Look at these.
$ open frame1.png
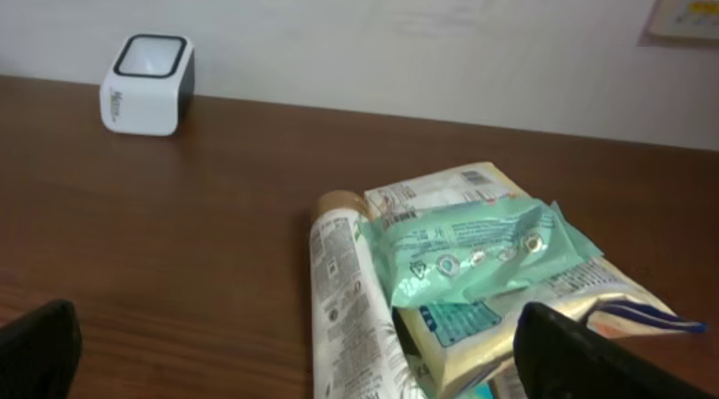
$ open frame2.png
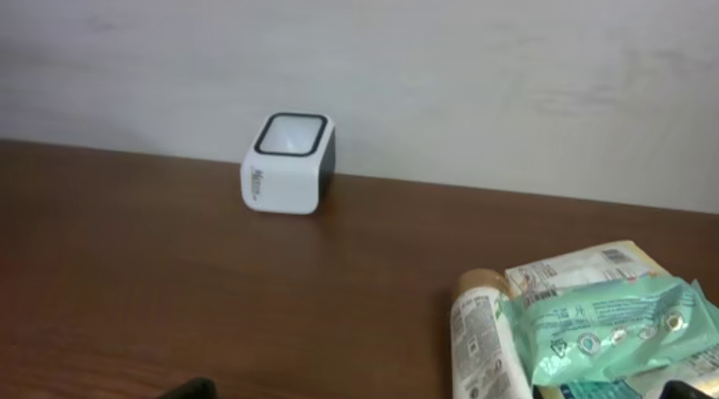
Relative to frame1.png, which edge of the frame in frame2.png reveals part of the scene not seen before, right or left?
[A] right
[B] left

B

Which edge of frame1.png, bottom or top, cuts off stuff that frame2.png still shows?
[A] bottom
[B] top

B

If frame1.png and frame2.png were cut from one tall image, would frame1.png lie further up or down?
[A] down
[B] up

A

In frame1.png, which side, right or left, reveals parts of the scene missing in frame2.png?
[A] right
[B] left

A

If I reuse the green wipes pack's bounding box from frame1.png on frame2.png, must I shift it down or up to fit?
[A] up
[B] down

B

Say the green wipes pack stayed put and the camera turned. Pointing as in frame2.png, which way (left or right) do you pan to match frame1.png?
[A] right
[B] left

A

